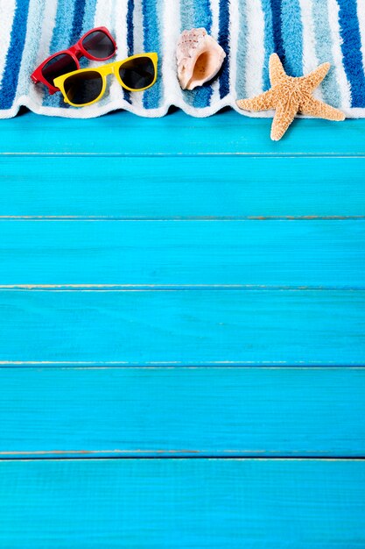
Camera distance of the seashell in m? I'd say 1.25 metres.
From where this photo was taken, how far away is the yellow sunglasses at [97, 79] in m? I'd estimate 1.24 metres.
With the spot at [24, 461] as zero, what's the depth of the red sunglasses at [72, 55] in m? 0.21 metres, approximately.
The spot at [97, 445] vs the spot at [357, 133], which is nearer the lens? That would be the spot at [97, 445].
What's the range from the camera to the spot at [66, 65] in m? Depth: 1.25 metres.
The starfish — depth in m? 1.21 metres.
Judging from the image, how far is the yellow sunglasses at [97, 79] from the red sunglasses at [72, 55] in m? Roughly 0.05 metres in a straight line.
